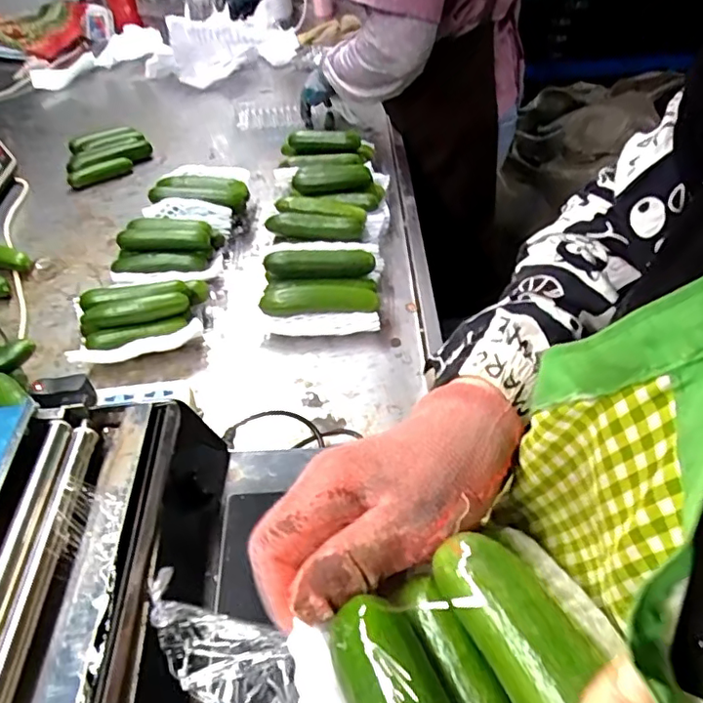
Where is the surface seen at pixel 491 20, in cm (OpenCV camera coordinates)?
(21.9, -51.7, 88.4)

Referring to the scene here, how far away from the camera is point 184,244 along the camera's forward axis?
0.750m

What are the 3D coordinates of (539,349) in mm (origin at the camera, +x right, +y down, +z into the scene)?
(94, -1, 283)

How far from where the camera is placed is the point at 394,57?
2.610 ft

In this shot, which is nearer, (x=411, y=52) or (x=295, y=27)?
(x=411, y=52)

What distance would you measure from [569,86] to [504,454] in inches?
54.74

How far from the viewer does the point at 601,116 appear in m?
1.216

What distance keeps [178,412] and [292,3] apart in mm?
1218

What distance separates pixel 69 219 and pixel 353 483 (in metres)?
0.859

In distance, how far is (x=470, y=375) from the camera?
27.1 centimetres

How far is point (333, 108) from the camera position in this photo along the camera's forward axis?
1104 millimetres

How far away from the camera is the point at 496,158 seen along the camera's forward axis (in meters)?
1.035

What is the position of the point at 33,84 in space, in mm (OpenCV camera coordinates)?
(-682, -573, 1211)

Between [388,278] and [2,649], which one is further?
[388,278]

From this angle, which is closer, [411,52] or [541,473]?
[541,473]

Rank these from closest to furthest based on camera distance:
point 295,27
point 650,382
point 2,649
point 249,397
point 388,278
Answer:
point 650,382, point 2,649, point 249,397, point 388,278, point 295,27

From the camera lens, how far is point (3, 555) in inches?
12.75

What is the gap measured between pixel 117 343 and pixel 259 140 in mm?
625

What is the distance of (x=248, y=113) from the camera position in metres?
1.125

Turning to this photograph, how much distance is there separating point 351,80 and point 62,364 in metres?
0.595

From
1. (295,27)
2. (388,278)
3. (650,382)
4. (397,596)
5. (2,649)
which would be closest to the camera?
(650,382)

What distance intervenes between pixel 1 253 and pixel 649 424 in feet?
2.817

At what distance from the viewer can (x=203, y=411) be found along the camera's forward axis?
24.18 inches
